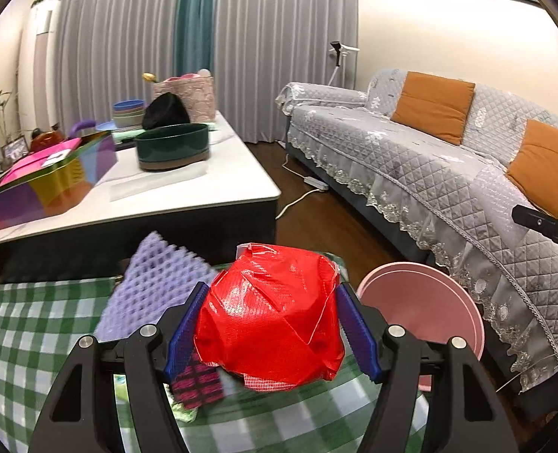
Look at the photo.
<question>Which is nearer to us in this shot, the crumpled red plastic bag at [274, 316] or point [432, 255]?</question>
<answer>The crumpled red plastic bag at [274, 316].</answer>
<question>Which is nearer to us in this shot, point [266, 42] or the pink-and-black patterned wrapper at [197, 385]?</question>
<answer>The pink-and-black patterned wrapper at [197, 385].</answer>
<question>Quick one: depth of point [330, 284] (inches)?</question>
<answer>Roughly 4.5 in.</answer>
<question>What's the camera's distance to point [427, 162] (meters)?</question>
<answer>Roughly 0.571 m.</answer>
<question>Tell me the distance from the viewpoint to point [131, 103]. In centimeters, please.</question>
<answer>Roughly 58.6 cm.</answer>
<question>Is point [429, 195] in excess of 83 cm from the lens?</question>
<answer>No.</answer>
